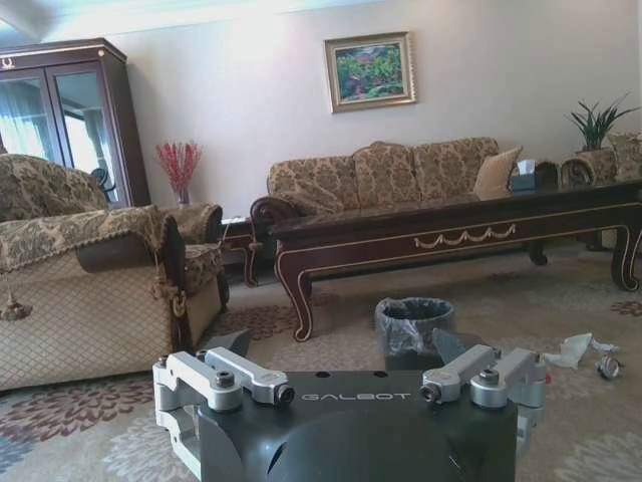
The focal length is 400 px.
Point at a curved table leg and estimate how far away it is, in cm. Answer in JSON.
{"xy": [623, 263], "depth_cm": 183.5}
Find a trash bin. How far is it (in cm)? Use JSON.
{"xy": [404, 321], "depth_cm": 108.1}
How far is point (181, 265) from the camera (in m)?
1.625
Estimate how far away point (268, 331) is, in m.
1.966
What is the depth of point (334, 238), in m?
1.725
